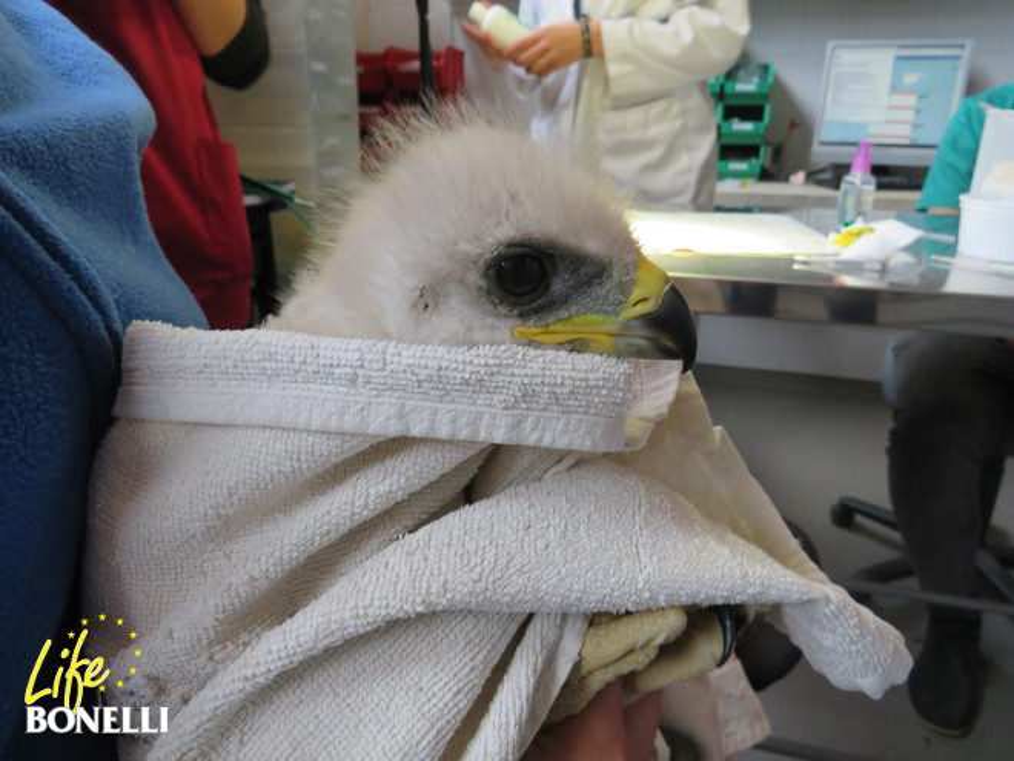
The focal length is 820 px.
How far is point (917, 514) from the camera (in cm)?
123.1
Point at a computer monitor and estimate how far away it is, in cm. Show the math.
Location: (888, 99)
Edges: (813, 137), (970, 57)
Size in pixels = √((970 - 813)² + (137 - 57)²) = 176 px
Real size ≈ 46.0 cm
Distance from the camera = focal length × real size / size in pixels = 820 × 46.0 / 176 = 214.3 cm
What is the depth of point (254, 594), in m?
0.490
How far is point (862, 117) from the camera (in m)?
2.190
